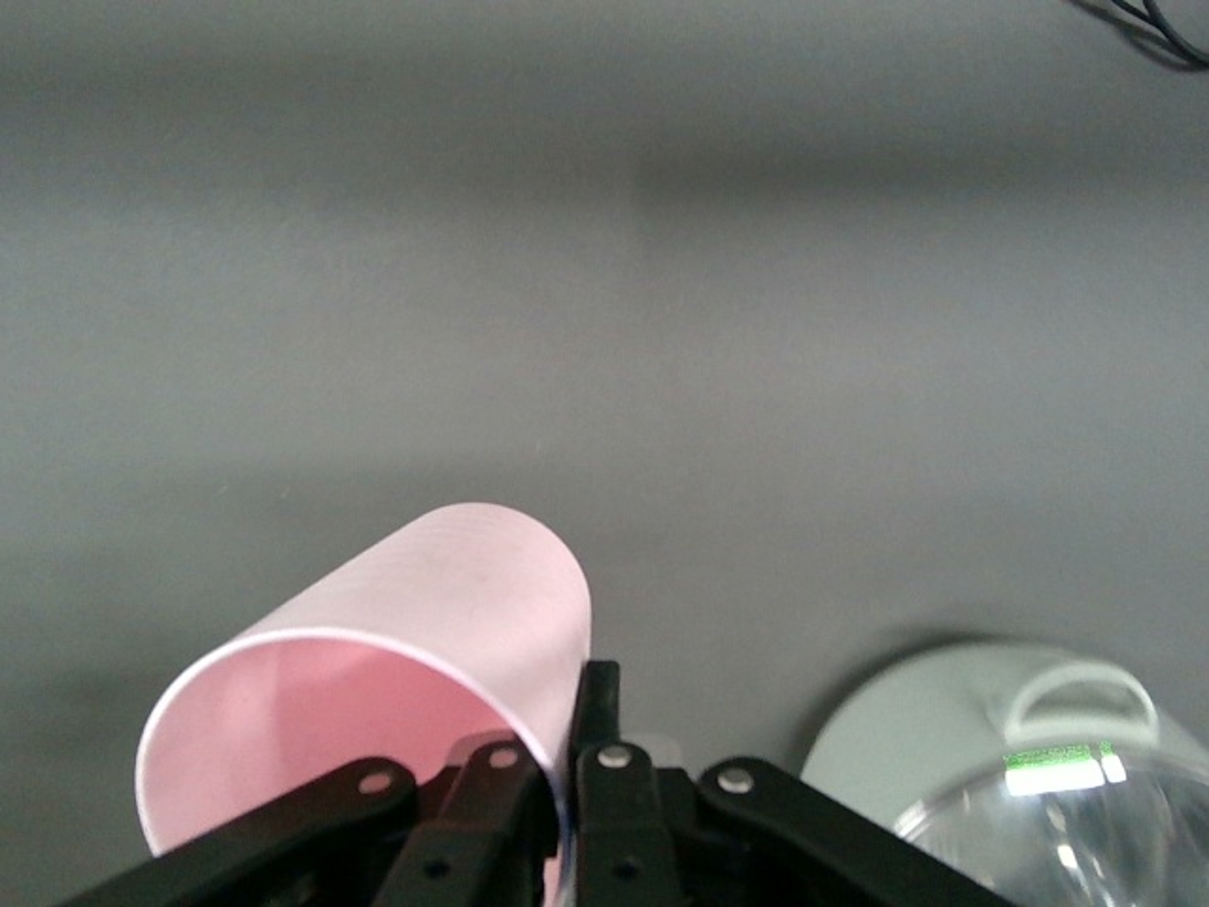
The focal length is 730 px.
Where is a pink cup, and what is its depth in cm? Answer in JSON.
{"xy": [446, 633], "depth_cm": 11.5}
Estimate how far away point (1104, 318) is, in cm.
42.4
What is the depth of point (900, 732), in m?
0.401
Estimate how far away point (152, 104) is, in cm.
43.5
